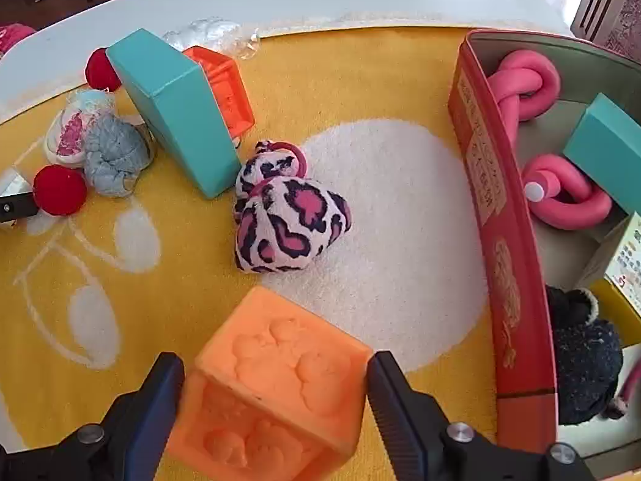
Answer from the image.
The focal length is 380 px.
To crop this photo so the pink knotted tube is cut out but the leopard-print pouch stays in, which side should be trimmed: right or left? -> right
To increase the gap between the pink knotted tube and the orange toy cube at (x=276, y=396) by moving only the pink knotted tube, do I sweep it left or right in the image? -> right
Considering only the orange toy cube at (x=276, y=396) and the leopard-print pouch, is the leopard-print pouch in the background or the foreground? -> the background
